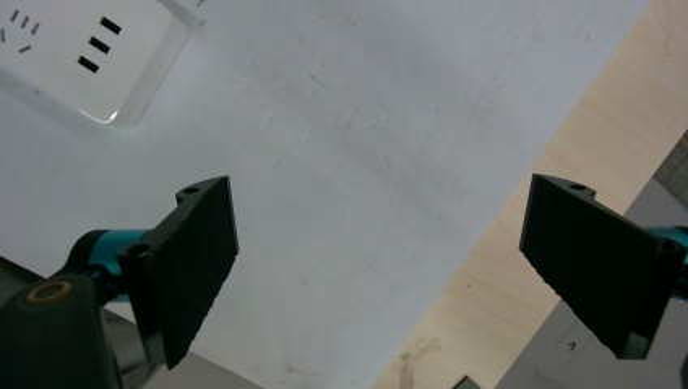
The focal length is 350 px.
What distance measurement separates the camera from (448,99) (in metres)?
0.274

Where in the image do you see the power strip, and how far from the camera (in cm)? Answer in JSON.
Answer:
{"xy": [77, 55], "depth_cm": 22.0}

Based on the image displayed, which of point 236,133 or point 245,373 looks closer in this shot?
point 236,133

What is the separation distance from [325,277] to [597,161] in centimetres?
25.6

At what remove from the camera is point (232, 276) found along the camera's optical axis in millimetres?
279

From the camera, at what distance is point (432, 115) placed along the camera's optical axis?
274 millimetres

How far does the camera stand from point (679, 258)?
0.065 metres

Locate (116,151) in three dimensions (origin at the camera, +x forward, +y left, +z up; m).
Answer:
(0.258, 0.168, 0.031)

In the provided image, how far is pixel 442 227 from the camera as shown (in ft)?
0.950

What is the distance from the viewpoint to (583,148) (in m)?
0.301

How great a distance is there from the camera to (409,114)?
0.894ft

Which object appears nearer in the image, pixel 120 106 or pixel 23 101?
pixel 120 106

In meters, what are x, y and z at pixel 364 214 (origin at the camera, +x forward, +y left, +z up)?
(0.281, -0.017, -0.016)

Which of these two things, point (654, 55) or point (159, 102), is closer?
point (159, 102)

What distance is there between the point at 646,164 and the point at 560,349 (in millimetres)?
926

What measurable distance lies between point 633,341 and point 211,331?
0.924 feet

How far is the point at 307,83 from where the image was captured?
10.33 inches

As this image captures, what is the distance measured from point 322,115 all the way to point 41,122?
20.1cm
